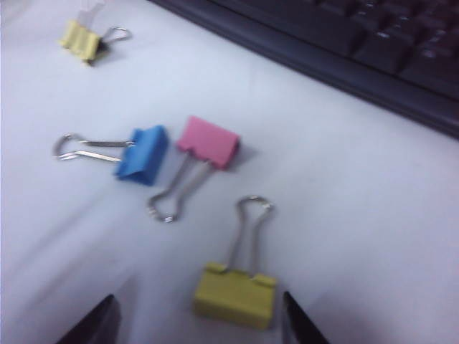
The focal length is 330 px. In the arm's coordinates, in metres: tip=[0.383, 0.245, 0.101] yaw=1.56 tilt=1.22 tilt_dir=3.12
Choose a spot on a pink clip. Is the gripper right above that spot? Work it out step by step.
Pink clip: pixel (209, 142)
Spot straight below the gripper: (204, 309)
Gap right in the image ≈ -0.003 m
Gap up in the image ≈ 0.069 m
Image right, in the arm's axes = (cos(yaw), sin(yaw)) = (cos(1.56), sin(1.56)) = (0.011, 1.000)
Image up, in the arm's axes = (-sin(yaw), cos(yaw)) = (-1.000, 0.011)
Move = gap right × image right + gap up × image up = -0.003 × (0.011, 1.000) + 0.069 × (-1.000, 0.011) = (-0.069, -0.002) m
Goal = tip + move = (0.383, 0.245) + (-0.069, -0.002) = (0.314, 0.243) m
Length of the move = √((-0.069)² + (-0.002)²) = 0.069 m
Lined up (within 0.02 m)? 0.069 ≥ 0.02, so no
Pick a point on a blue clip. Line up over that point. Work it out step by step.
Blue clip: pixel (143, 152)
Spot straight below the gripper: (204, 309)
Gap right in the image ≈ -0.031 m
Gap up in the image ≈ 0.061 m
Image right, in the arm's axes = (cos(yaw), sin(yaw)) = (cos(1.56), sin(1.56)) = (0.011, 1.000)
Image up, in the arm's axes = (-sin(yaw), cos(yaw)) = (-1.000, 0.011)
Move = gap right × image right + gap up × image up = -0.031 × (0.011, 1.000) + 0.061 × (-1.000, 0.011) = (-0.061, -0.030) m
Goal = tip + move = (0.383, 0.245) + (-0.061, -0.030) = (0.322, 0.215) m
Length of the move = √((-0.061)² + (-0.030)²) = 0.068 m
Already lined up (within 0.02 m)? 0.068 ≥ 0.02, so no
